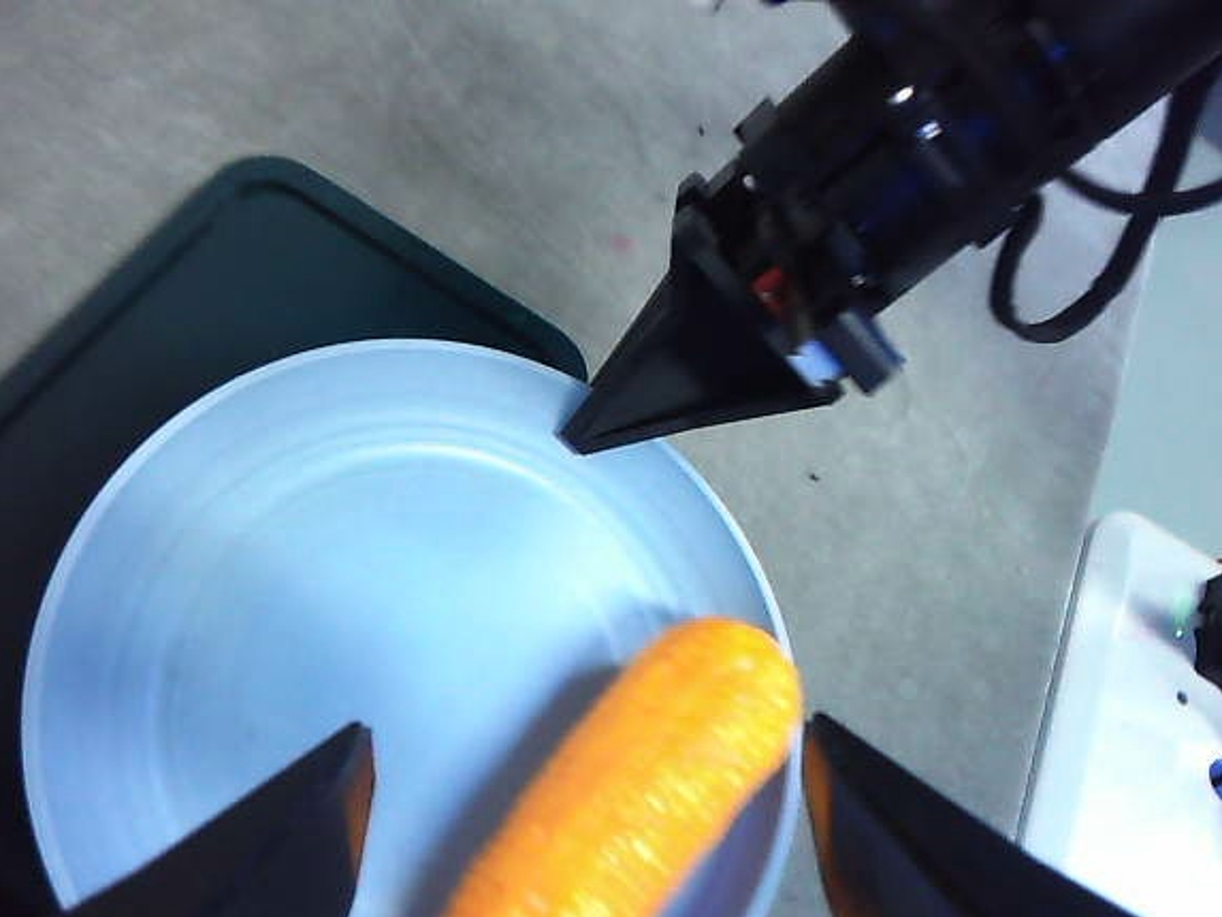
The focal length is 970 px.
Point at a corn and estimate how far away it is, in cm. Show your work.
Pixel: (608, 834)
Edges: (532, 781), (673, 894)
Apparent span = √((673 − 532)² + (894 − 781)²) = 181 px
Actual span ≈ 4.6 cm
Depth = focal length × actual span ÷ apparent span = 970 × 4.6 ÷ 181 = 24.7 cm
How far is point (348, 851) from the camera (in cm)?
11.1
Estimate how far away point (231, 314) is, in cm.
35.7
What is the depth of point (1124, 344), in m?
0.520
